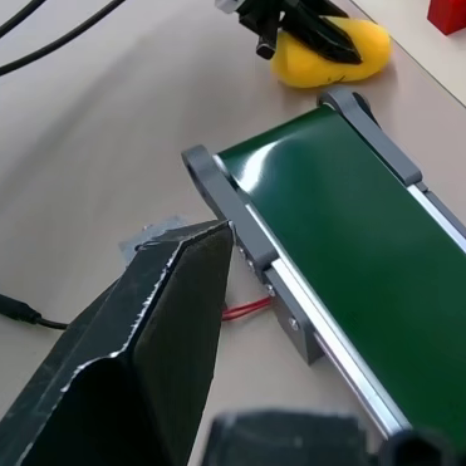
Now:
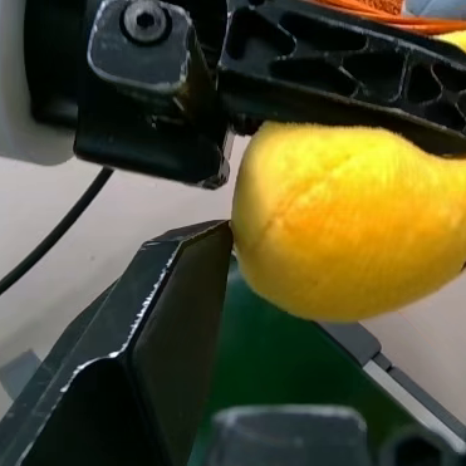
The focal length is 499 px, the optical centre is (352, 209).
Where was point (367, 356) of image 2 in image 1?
[413, 186]
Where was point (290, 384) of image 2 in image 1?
[360, 195]
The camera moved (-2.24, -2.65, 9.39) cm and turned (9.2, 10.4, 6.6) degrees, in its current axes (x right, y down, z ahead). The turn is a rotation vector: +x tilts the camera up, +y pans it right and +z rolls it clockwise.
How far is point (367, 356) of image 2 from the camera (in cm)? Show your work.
Same point in image 1: (413, 186)
Lens distortion: small
Without the rotation = (413, 186) rotated by (-9.2, -10.4, -6.6) degrees = (324, 265)
Disparity in y = 265 − 356 = -91 px
Pixels from centre = 265 − 209 = 56 px
Depth = (focal length × move down − pixels from centre × move ahead) ÷ disparity = (499 × (-2.65) − 56 × 9.39) ÷ (-91) = (-1322.35 − 525.84) ÷ (-91) = -1848.19 ÷ (-91) = 20.3 cm
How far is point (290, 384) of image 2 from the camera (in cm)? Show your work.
Same point in image 1: (360, 195)
Lens distortion: small
Without the rotation = (360, 195) rotated by (-9.2, -10.4, -6.6) degrees = (271, 280)
Disparity in y = 280 − 384 = -104 px
Pixels from centre = 280 − 209 = 71 px
Depth = (focal length × move down − pixels from centre × move ahead) ÷ disparity = (499 × (-2.65) − 71 × 9.39) ÷ (-104) = (-1322.35 − 666.69) ÷ (-104) = -1989.04 ÷ (-104) = 19.1 cm
